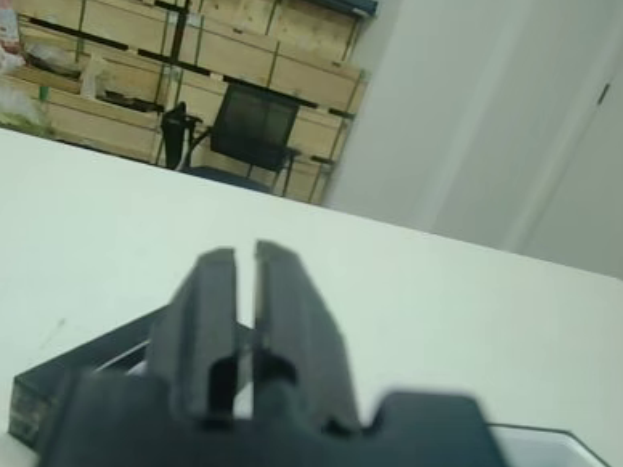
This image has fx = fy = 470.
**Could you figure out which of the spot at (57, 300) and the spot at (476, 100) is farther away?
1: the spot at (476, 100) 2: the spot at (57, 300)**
1

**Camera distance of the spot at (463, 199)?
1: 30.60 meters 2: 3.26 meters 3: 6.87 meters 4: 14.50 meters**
2

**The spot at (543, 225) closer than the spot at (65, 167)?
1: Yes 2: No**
2

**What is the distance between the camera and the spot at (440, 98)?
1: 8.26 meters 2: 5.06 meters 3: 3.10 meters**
3

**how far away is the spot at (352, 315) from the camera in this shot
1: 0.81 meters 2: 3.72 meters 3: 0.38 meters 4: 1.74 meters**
3

